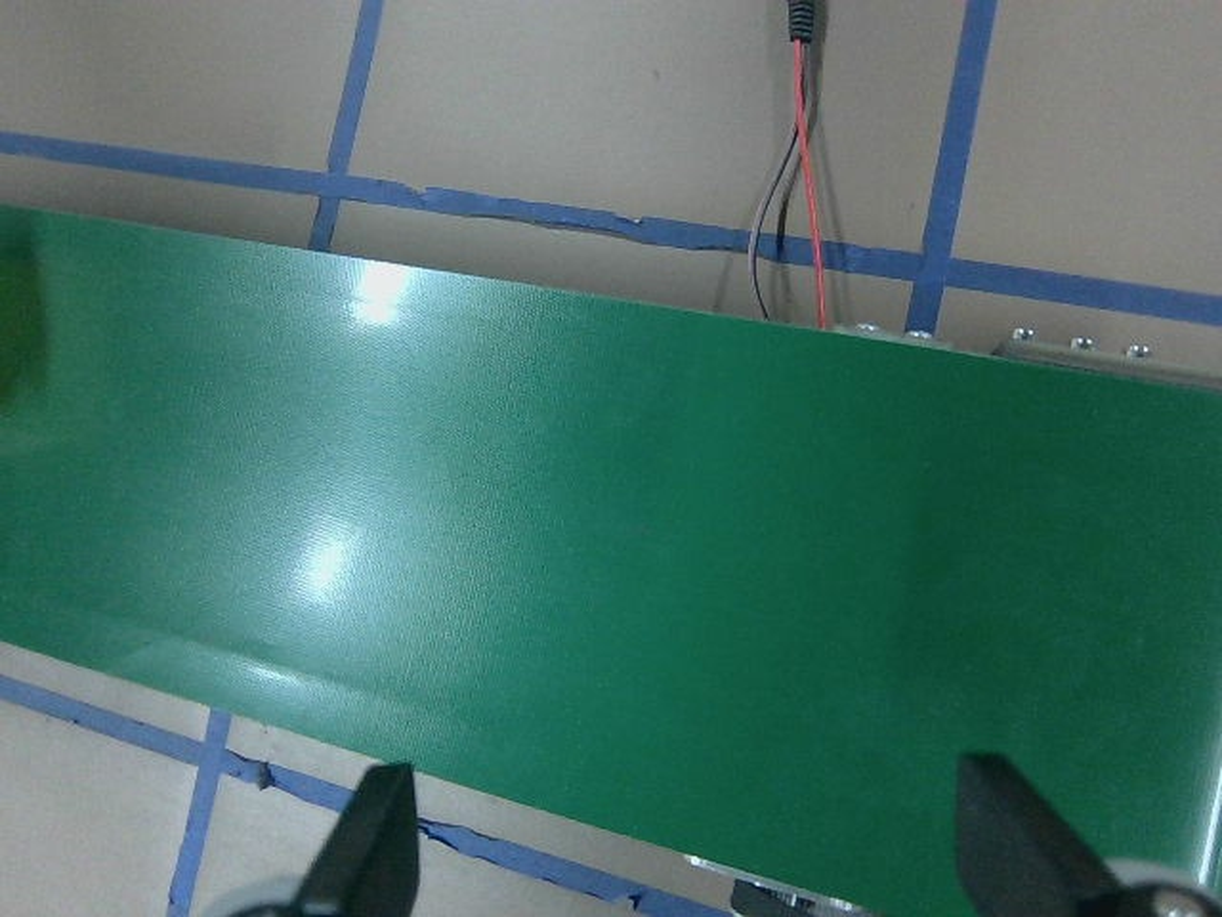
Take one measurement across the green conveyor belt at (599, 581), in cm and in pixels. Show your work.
Real size: about 14.6 cm
Edge pixels: (563, 813), (642, 306)
Apparent size = sqrt((642 - 563)^2 + (813 - 306)^2) = 513 px
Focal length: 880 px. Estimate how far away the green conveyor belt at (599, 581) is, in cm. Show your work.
Distance from the camera = focal length * real size / apparent size = 880 * 14.6 / 513 = 25.0 cm
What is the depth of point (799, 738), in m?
0.238
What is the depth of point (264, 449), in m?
0.279
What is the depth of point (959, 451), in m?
0.233
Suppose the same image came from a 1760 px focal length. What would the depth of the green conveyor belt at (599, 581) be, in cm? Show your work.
Distance from the camera = focal length * real size / apparent size = 1760 * 14.6 / 513 = 50.1 cm
